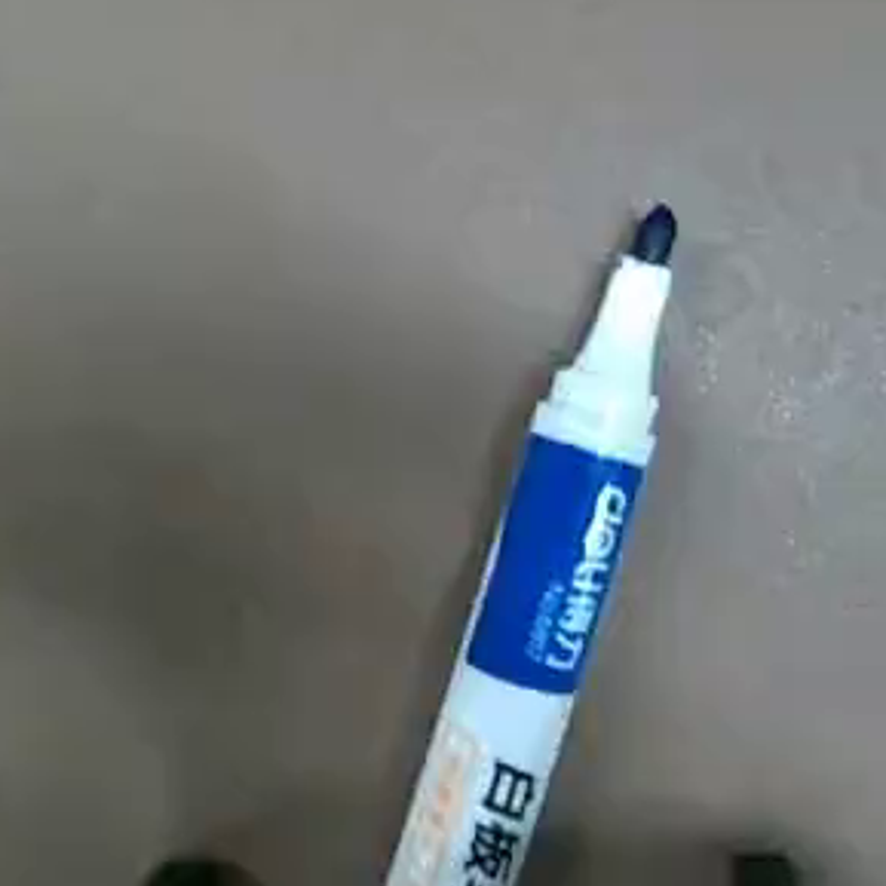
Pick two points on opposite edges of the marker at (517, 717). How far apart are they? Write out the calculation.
Real size ≈ 1.5 cm
Endpoints: (445, 695), (562, 732)
Size in pixels = √((562 - 445)² + (732 - 695)²) = 123 px
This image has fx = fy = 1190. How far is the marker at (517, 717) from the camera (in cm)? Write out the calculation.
Distance = focal length × real size / size in pixels = 1190 × 1.5 / 123 = 14.5 cm
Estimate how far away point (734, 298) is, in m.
0.148
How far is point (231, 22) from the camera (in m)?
0.144
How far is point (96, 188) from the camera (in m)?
0.144
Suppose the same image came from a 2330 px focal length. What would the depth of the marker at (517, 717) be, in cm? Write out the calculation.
Distance = focal length × real size / size in pixels = 2330 × 1.5 / 123 = 28.4 cm
